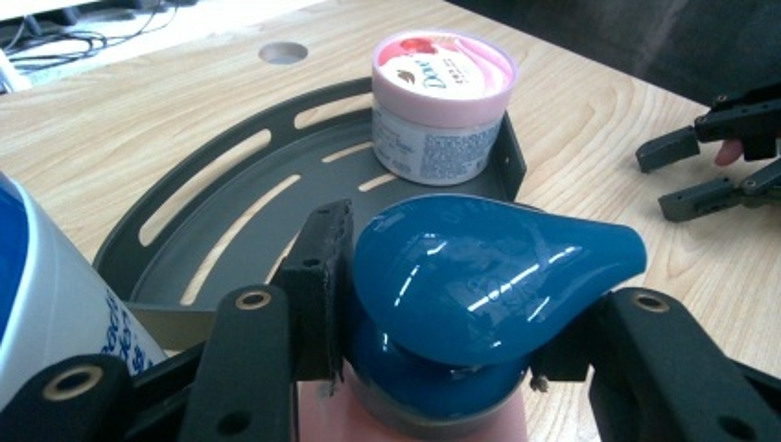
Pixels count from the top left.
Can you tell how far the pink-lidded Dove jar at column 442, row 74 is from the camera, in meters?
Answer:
0.254 m
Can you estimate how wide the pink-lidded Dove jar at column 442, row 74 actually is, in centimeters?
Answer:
8.5 cm
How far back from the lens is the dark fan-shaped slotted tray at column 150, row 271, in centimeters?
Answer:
22.1 cm
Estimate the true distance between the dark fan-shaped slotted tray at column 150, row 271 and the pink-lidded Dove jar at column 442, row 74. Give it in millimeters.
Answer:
209 mm
